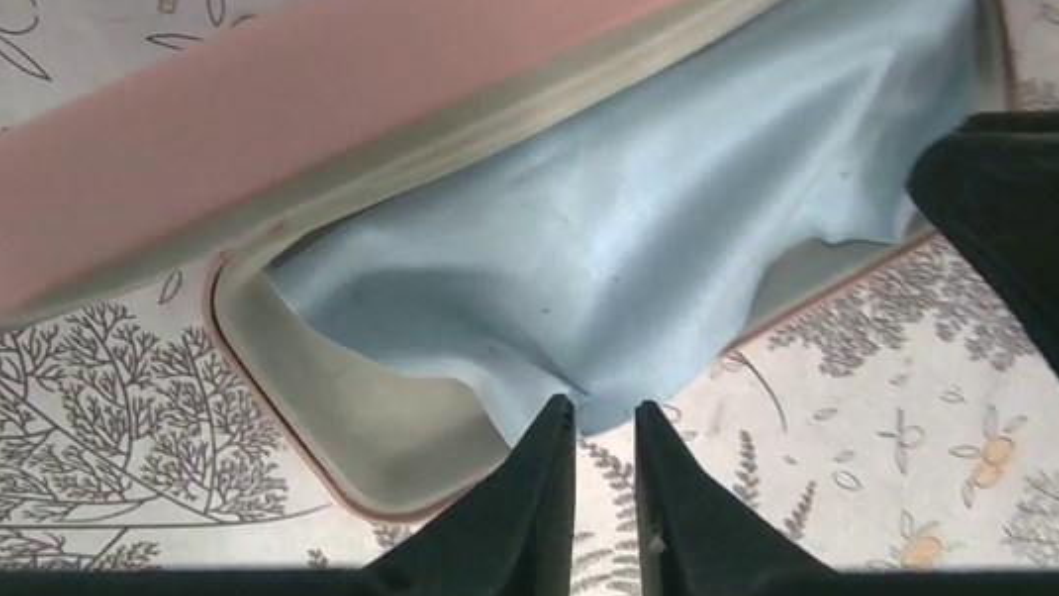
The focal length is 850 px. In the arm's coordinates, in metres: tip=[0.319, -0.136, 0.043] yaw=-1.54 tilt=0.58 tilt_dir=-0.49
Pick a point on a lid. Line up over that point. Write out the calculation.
Lid: pixel (151, 175)
Where the gripper would land: (564, 348)
Gap right in the picture: about -0.055 m
Gap up in the picture: about 0.057 m
Picture right, in the arm's axes = (cos(yaw), sin(yaw)) = (cos(-1.54), sin(-1.54)) = (0.031, -1.000)
Picture up, in the arm's axes = (-sin(yaw), cos(yaw)) = (1.000, 0.031)
Move = gap right * picture right + gap up * picture up = -0.055 * (0.031, -1.000) + 0.057 * (1.000, 0.031) = (0.055, 0.057) m
Goal = tip + move = (0.319, -0.136) + (0.055, 0.057) = (0.374, -0.079) m
Distance to move = sqrt(0.055^2 + 0.057^2) = 0.079 m
Lined up already (within 0.02 m)? 0.079 >= 0.02, so no
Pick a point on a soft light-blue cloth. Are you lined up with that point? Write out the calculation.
Soft light-blue cloth: pixel (555, 274)
Where the gripper would land: (564, 348)
Gap right in the picture: about -0.002 m
Gap up in the picture: about 0.016 m
Picture right, in the arm's axes = (cos(yaw), sin(yaw)) = (cos(-1.54), sin(-1.54)) = (0.031, -1.000)
Picture up, in the arm's axes = (-sin(yaw), cos(yaw)) = (1.000, 0.031)
Move = gap right * picture right + gap up * picture up = -0.002 * (0.031, -1.000) + 0.016 * (1.000, 0.031) = (0.016, 0.002) m
Goal = tip + move = (0.319, -0.136) + (0.016, 0.002) = (0.335, -0.134) m
Distance to move = sqrt(0.016^2 + 0.002^2) = 0.016 m
Lined up (within 0.02 m)? 0.016 < 0.02, so yes
